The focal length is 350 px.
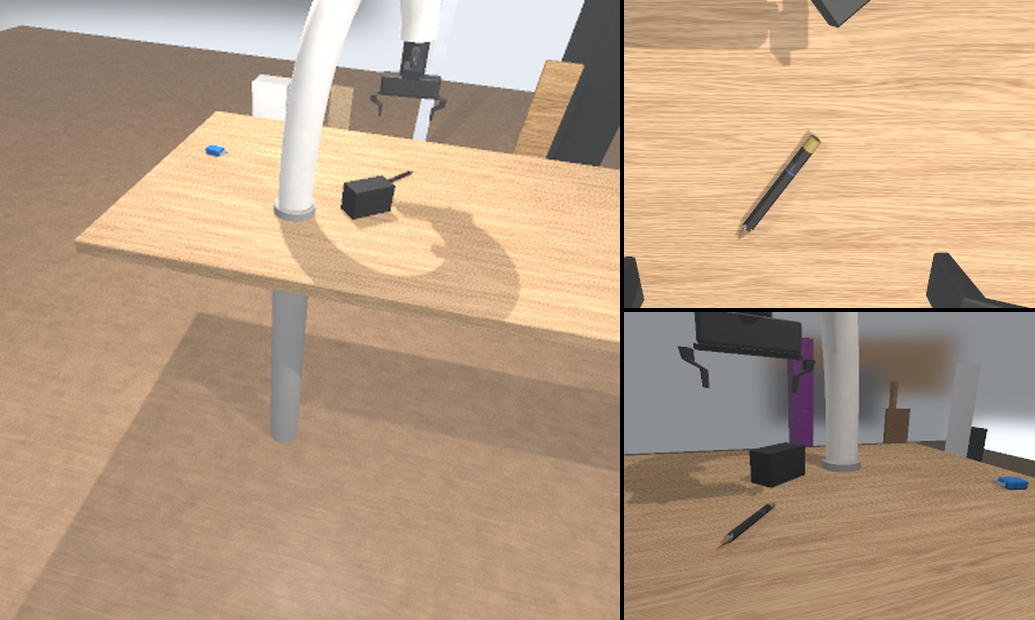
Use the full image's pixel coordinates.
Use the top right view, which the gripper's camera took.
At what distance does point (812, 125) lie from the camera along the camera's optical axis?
0.900ft

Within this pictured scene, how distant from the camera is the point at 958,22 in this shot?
0.257 meters

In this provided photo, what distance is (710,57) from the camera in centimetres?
24.9

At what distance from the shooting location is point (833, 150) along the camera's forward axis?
28.3 centimetres

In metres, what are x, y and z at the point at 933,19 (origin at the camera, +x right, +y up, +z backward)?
(0.070, 0.093, -0.255)

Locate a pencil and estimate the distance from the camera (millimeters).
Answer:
[780, 184], 279 millimeters

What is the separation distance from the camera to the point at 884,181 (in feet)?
0.976

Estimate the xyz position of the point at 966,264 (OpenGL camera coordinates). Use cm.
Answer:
(12.3, -10.3, -33.6)

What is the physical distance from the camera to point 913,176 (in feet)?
0.979

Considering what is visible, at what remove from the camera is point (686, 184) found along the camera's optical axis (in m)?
0.283

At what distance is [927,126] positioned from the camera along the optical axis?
283 mm
